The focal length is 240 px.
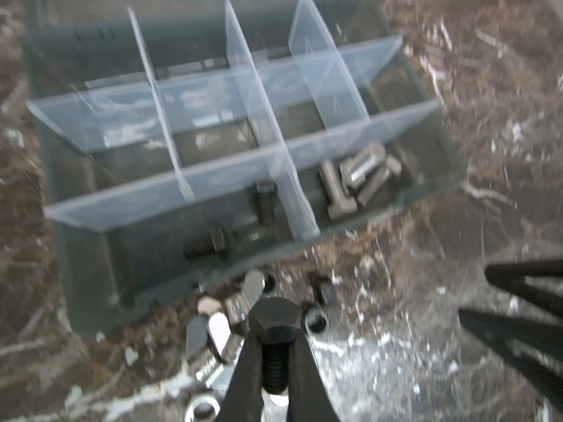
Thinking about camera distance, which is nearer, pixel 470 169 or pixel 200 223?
pixel 200 223

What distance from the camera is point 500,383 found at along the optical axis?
0.715 feet

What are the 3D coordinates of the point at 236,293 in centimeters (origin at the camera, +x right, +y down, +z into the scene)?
(-3.6, 6.2, 19.0)

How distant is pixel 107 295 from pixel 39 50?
171 mm

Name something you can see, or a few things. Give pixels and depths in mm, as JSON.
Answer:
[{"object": "divider", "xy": [298, 208], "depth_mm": 175}]

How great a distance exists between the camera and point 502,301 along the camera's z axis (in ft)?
0.782

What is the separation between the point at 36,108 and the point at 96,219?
0.232 ft

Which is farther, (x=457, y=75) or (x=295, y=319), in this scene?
(x=457, y=75)

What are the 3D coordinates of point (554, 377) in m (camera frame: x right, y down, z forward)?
(0.138, 0.079, 0.125)

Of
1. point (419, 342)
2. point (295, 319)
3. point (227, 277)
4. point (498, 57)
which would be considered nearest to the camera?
point (295, 319)

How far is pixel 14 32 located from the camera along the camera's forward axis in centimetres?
20.5

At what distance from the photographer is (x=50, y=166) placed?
0.468 ft

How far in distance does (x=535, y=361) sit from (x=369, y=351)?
0.099 m

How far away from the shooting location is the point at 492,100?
0.307m

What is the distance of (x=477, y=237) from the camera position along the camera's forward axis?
25.1 cm

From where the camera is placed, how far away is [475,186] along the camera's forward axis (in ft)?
0.875

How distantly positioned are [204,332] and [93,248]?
0.321 ft

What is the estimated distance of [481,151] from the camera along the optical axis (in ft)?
0.924
